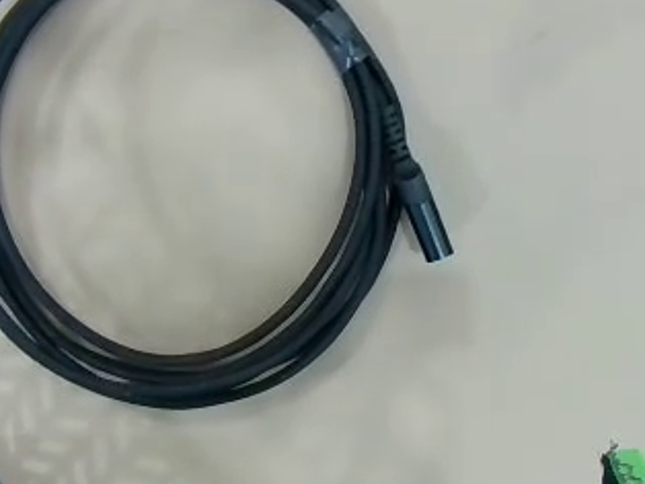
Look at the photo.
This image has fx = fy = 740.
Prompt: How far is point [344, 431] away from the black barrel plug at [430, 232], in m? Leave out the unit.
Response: 0.087

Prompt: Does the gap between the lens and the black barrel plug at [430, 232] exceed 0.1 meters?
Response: Yes.

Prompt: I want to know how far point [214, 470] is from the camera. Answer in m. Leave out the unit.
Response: 0.283

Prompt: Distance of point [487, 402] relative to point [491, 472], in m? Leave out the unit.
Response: 0.031

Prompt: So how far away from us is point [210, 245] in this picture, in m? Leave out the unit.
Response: 0.269

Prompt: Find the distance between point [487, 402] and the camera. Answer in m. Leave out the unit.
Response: 0.283

